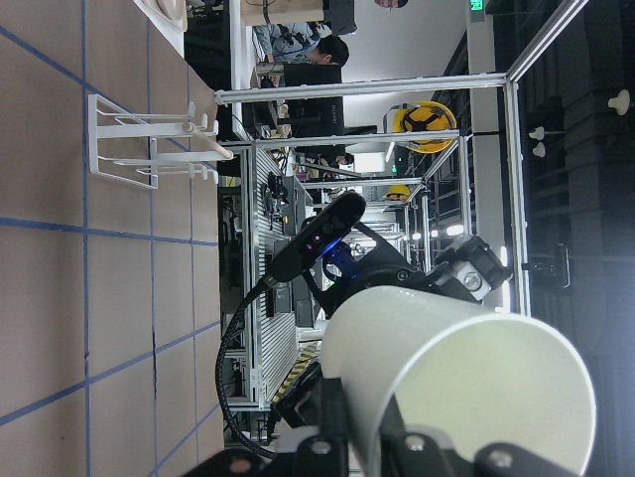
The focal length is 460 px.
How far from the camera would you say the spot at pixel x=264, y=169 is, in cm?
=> 220.3 cm.
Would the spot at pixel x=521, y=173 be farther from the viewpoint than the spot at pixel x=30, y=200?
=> Yes.
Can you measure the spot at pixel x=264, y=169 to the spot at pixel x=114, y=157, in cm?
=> 138.9 cm.
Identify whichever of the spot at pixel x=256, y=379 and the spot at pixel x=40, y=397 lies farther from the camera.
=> The spot at pixel x=256, y=379.
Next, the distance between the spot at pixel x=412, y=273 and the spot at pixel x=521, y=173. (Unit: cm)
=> 122.6 cm.
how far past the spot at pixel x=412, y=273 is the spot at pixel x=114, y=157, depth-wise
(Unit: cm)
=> 55.7 cm.
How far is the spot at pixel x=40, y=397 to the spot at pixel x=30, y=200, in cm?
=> 26.4 cm.
